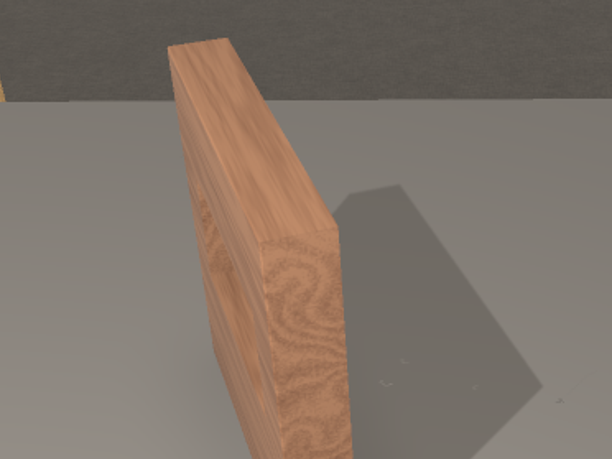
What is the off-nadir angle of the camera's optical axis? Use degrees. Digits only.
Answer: 58
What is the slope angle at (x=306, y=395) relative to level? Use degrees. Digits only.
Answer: 90
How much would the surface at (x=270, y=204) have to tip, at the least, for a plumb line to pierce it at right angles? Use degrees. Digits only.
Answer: 0
